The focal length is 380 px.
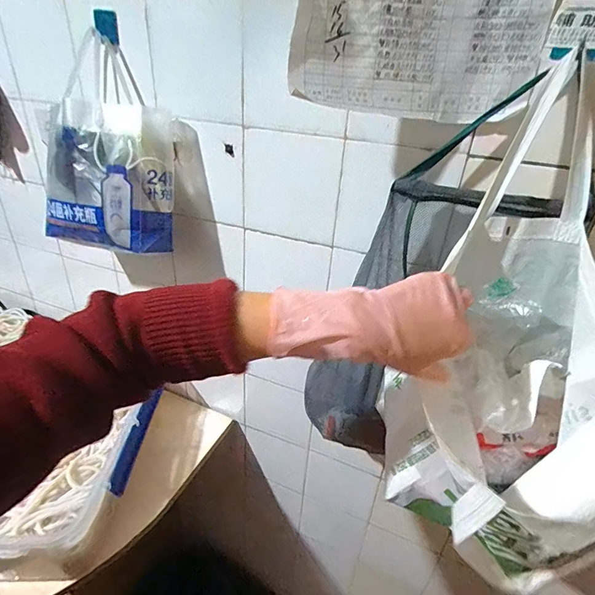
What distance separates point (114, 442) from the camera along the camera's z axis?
64.6 centimetres

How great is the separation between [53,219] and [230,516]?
37.28 inches

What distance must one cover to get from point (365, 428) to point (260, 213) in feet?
1.23

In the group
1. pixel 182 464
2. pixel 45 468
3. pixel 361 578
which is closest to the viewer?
pixel 45 468

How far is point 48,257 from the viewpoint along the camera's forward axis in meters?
1.03

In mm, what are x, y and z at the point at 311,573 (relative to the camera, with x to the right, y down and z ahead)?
(45, 864, 1196)

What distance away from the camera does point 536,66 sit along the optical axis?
0.40 metres

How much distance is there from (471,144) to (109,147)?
1.640 feet

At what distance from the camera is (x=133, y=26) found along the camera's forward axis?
1.854ft

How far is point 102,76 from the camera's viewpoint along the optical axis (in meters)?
0.59

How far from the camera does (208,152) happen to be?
605 millimetres

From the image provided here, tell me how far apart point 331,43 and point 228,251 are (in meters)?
0.37

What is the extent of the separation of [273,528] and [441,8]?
1282mm

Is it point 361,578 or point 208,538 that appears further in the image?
point 361,578

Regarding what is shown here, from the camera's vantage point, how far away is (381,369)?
0.55 meters

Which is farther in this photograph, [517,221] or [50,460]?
[517,221]

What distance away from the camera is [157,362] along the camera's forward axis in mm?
310

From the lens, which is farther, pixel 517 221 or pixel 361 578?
pixel 361 578

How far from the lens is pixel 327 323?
0.31 metres

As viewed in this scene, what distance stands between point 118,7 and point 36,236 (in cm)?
66.2

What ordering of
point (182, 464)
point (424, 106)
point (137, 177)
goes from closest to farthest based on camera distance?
point (424, 106) < point (137, 177) < point (182, 464)

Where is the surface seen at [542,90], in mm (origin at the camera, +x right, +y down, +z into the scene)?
(244, -206, 380)

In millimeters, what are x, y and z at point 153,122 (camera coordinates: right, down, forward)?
(-223, -271, 592)
